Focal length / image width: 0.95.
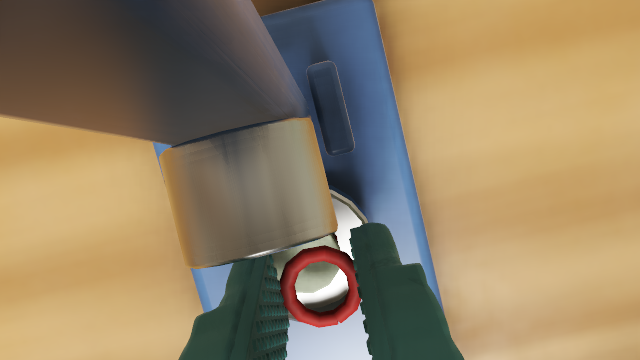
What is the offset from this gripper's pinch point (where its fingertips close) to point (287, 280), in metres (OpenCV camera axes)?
(-0.009, 0.001, -0.004)

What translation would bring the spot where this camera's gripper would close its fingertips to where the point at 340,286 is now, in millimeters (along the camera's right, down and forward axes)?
(8, 9, 31)

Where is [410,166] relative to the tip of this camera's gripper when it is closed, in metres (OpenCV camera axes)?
(0.032, -0.033, 0.028)

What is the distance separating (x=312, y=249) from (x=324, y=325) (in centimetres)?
2.3

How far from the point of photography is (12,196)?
0.23m

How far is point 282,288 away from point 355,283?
0.02 metres

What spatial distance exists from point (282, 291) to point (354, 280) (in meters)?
0.02

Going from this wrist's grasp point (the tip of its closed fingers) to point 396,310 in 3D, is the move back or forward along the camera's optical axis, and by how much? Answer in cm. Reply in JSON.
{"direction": "back", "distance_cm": 6.2}

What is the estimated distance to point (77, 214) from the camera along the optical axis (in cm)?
22.6

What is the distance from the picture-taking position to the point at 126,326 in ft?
0.77

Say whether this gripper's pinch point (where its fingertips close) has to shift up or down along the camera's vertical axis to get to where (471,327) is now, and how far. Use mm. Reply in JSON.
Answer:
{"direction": "down", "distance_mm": 28}

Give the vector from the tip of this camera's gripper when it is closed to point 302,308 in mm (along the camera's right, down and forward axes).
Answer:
(-5, 10, -1)

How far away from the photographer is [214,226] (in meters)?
0.11

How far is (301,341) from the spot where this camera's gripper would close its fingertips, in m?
0.05

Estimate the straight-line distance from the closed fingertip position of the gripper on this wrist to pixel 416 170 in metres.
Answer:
0.06

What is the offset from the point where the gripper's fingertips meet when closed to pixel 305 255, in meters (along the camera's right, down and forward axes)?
(-0.004, -0.006, -0.005)

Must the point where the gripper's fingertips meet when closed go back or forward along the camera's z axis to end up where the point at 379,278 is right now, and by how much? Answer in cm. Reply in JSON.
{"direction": "back", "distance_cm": 4.5}

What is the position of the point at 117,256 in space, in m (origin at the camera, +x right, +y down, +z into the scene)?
(-0.076, 0.029, 0.229)

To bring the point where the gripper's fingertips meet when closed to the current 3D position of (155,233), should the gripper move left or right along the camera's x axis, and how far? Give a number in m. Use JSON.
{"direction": "left", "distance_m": 0.061}

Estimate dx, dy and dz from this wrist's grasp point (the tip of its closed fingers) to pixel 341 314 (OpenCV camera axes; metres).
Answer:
(0.007, 0.012, -0.002)
